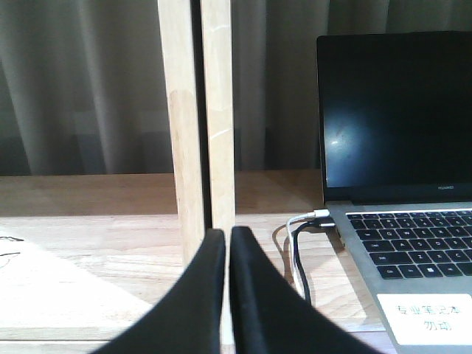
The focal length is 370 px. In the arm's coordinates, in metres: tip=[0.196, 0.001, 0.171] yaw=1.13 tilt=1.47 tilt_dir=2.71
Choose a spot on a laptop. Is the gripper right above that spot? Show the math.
Laptop: pixel (395, 91)
Where the gripper would land: below the picture
Offset right in the picture ≈ 0.214 m
Offset up in the picture ≈ 0.363 m
Picture right, in the arm's axes = (cos(yaw), sin(yaw)) = (cos(1.13), sin(1.13)) = (0.427, 0.904)
Picture up, in the arm's axes = (-sin(yaw), cos(yaw)) = (-0.904, 0.427)
Move = offset right × picture right + offset up × picture up = 0.214 × (0.427, 0.904) + 0.363 × (-0.904, 0.427) = (-0.237, 0.348) m
Goal = tip + move = (0.196, 0.001) + (-0.237, 0.348) = (-0.041, 0.349) m
Length of the move = √((-0.237)² + 0.348²) = 0.421 m
Lined up (within 0.02 m)? 0.421 ≥ 0.02, so no
